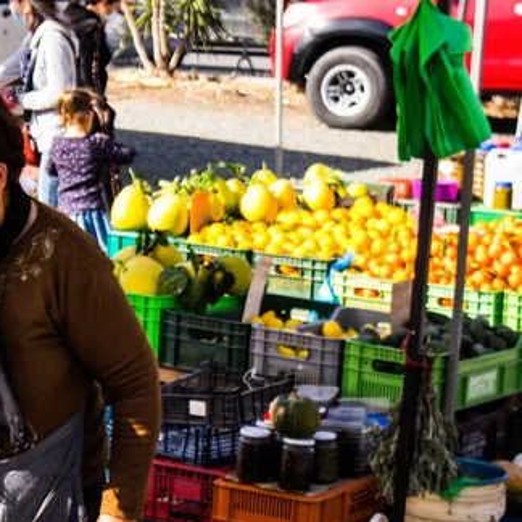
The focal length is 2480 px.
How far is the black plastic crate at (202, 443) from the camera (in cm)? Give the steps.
Edges: (157, 443), (236, 449)
Actual size ≈ 28.1 cm
Size in pixels = √((236 - 157)² + (449 - 443)²) = 79 px
Depth = focal length × actual size / size in pixels = 2480 × 28.1 / 79 = 882.1 cm
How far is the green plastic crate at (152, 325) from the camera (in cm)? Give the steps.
Edges: (126, 293), (157, 357)
Actual size ≈ 30.1 cm
Size in pixels = √((157 - 126)² + (357 - 293)²) = 71 px
Depth = focal length × actual size / size in pixels = 2480 × 30.1 / 71 = 1051.4 cm
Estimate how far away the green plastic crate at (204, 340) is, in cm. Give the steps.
Edges: (159, 337), (250, 345)
Actual size ≈ 37.9 cm
Size in pixels = √((250 - 159)² + (345 - 337)²) = 91 px
Depth = focal length × actual size / size in pixels = 2480 × 37.9 / 91 = 1032.9 cm
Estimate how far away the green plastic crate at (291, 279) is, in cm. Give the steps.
Edges: (250, 258), (330, 266)
Actual size ≈ 37.3 cm
Size in pixels = √((330 - 250)² + (266 - 258)²) = 80 px
Depth = focal length × actual size / size in pixels = 2480 × 37.3 / 80 = 1156.3 cm
